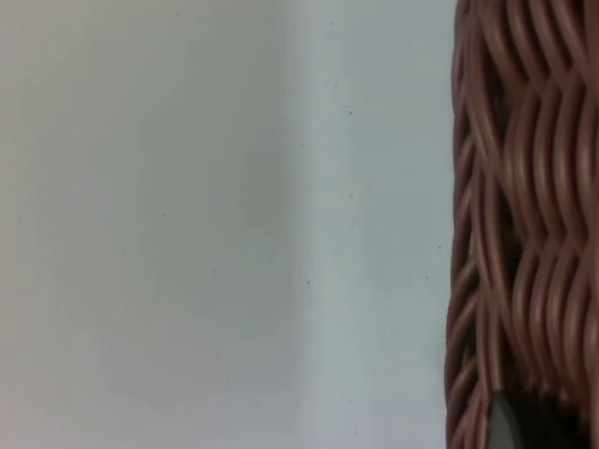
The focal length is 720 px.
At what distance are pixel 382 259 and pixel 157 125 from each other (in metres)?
0.154

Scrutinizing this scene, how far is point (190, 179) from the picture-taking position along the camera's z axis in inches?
14.98

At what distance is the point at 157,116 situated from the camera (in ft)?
1.226

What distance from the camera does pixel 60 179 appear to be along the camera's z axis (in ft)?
1.150

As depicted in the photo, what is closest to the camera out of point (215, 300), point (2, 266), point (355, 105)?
point (2, 266)

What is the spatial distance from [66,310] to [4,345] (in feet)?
0.105

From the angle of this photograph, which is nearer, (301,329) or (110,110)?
(110,110)

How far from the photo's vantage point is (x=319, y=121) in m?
0.416

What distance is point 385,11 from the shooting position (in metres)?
0.439

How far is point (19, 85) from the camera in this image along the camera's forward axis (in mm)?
343

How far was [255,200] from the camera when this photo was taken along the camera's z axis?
1.303 ft

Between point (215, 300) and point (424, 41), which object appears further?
point (424, 41)

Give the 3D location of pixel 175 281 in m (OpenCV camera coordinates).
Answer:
(-0.065, 0.030, 0.375)

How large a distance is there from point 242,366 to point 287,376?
0.028 metres

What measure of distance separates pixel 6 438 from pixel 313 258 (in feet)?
0.599

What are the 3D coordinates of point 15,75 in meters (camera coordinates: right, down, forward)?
(-0.133, -0.070, 0.343)

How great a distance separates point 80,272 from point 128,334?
0.040 metres

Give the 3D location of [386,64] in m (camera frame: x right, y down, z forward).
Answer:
(0.052, -0.096, 0.438)

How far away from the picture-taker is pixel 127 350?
0.363 m

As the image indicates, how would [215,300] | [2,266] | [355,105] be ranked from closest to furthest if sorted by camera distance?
[2,266], [215,300], [355,105]

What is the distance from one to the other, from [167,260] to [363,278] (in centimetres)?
12.0

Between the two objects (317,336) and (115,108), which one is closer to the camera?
(115,108)

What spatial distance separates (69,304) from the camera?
35.1 centimetres
